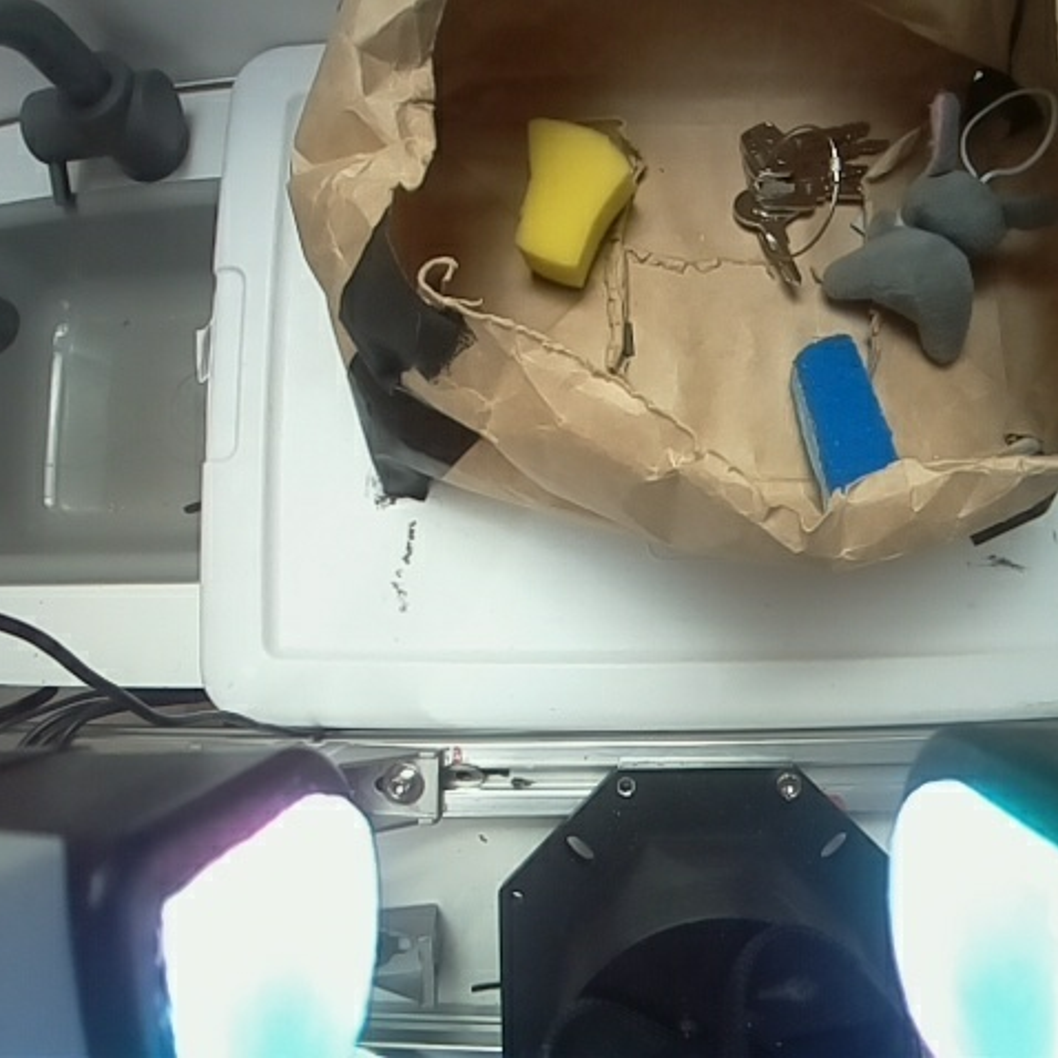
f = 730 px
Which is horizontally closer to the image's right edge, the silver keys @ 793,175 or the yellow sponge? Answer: the silver keys
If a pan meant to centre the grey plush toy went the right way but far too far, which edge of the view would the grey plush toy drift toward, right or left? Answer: left
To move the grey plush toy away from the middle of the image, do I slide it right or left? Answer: right
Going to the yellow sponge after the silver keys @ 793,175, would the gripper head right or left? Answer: left
